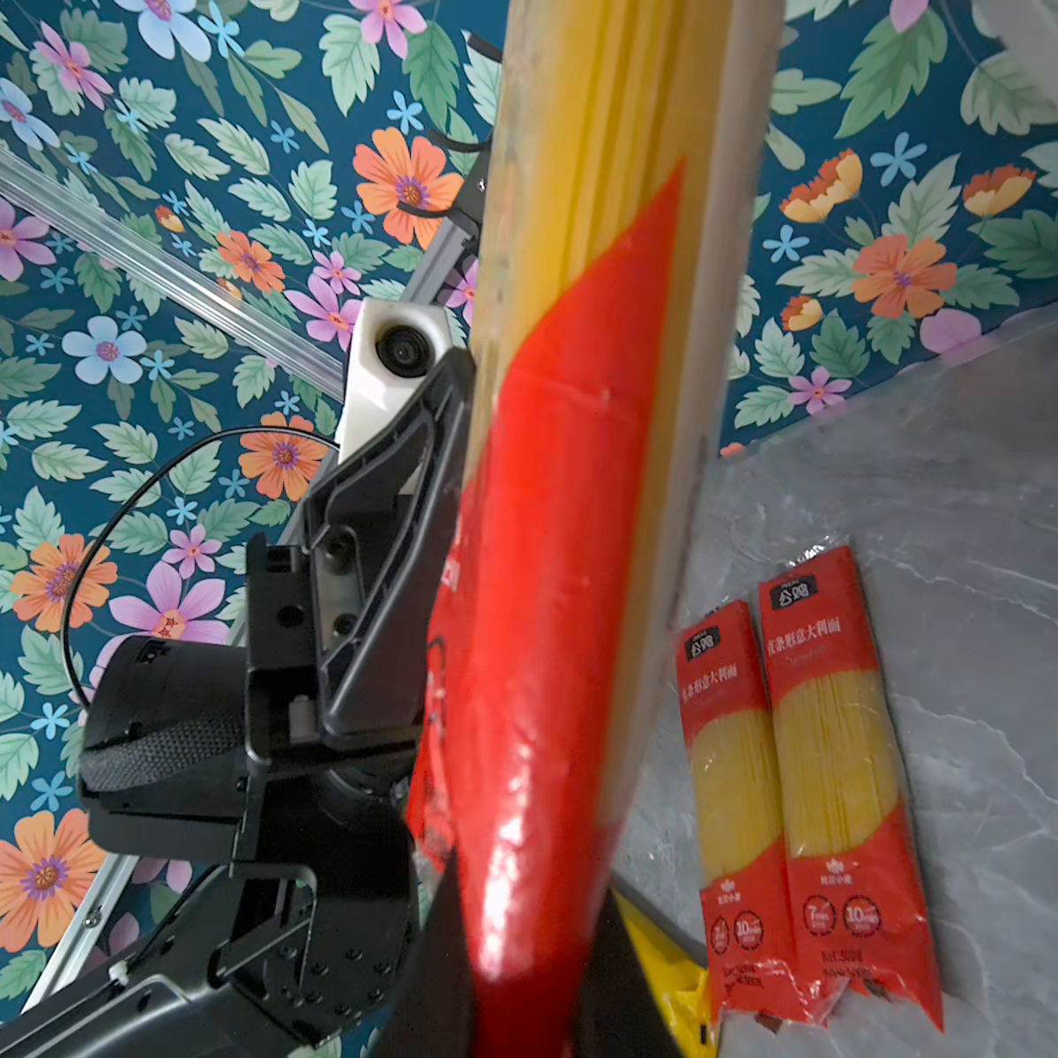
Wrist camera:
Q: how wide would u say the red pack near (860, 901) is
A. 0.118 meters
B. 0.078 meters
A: B
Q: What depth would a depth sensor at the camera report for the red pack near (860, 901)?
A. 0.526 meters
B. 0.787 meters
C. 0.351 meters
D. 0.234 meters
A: C
